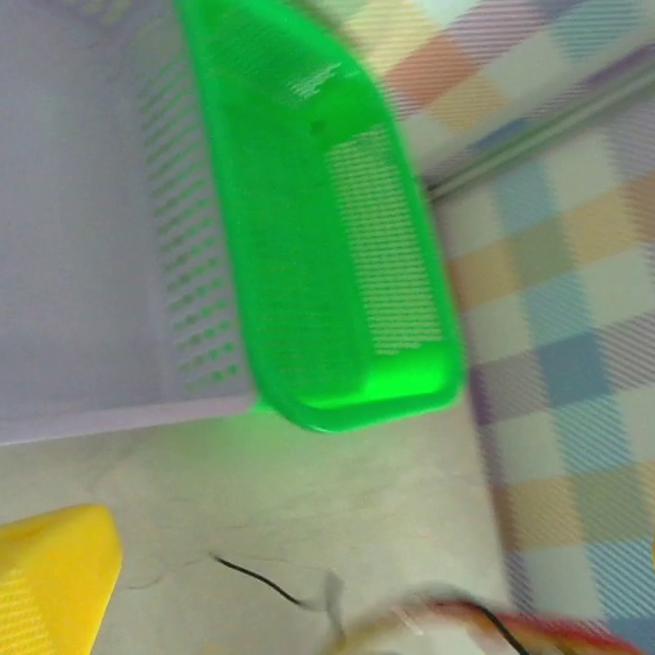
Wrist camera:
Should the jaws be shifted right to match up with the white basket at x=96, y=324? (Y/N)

N

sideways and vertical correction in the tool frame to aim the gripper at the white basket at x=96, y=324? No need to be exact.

left 0.18 m and down 0.08 m

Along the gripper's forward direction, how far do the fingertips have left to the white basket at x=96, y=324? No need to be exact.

0.24 m

